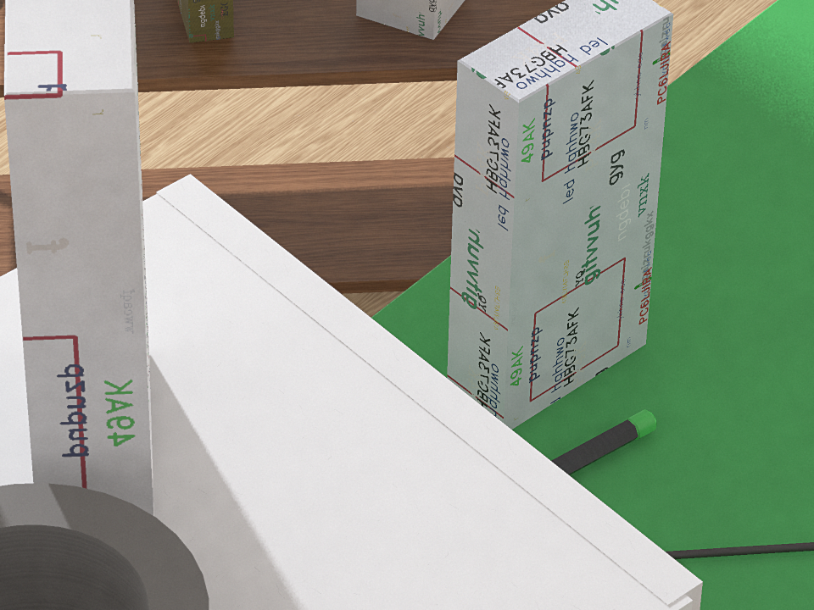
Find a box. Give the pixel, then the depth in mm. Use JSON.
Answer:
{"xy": [80, 242], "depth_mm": 1097}

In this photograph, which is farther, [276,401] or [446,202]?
[446,202]

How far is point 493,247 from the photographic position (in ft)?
5.005

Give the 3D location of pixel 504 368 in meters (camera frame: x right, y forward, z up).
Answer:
(0.043, 1.562, -0.027)

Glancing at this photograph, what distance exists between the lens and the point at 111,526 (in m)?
1.128

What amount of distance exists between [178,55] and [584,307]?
4.224 feet

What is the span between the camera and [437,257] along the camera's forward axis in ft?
9.803

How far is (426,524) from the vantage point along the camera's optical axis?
3.932 feet

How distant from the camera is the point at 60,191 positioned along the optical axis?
108.3 centimetres

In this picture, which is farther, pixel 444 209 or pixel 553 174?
pixel 444 209

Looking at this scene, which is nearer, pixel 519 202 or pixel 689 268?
pixel 519 202

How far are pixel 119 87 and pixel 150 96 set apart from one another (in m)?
2.109

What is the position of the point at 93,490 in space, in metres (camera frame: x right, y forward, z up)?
(-0.102, 1.169, -0.060)

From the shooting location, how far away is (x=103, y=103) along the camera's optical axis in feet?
3.480

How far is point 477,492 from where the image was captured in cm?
121.0

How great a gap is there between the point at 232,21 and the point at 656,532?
1.347 meters

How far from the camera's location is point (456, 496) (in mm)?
1208
